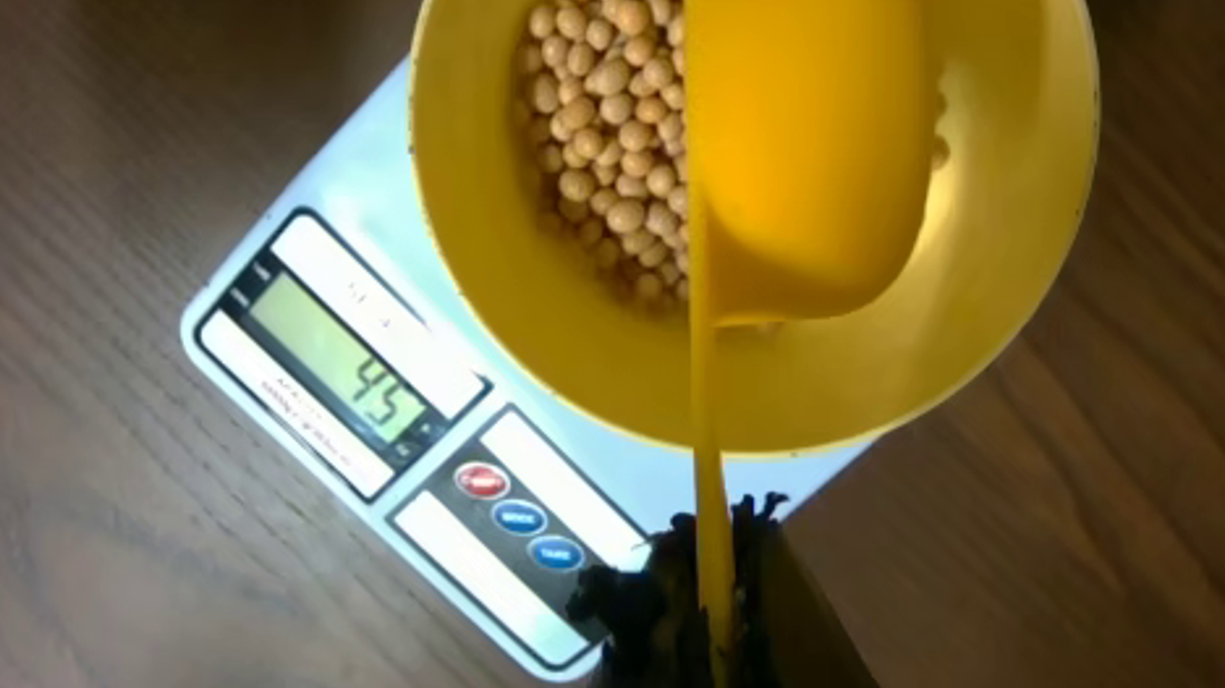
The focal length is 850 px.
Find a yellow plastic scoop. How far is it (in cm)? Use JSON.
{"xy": [836, 17], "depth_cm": 10.5}
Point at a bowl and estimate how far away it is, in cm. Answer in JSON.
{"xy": [828, 380], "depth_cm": 17.1}
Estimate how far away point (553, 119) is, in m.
0.17
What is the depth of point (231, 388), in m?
0.23
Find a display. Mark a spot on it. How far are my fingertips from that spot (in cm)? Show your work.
Where the fingertips would meet: at (694, 597), depth ≈ 9.5 cm
Display: at (289, 312), depth ≈ 22.4 cm
Forward = object depth - fingertip depth = 22.4 - 9.5 = 12.9 cm
Right of the fingertips ≈ -10.8 cm
Down from the fingertips ≈ -2.8 cm
Distance = √(forward² + right² + down²) = √(12.9² + (-10.8)² + (-2.8)²) = 17.1 cm
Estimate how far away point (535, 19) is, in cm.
16.8
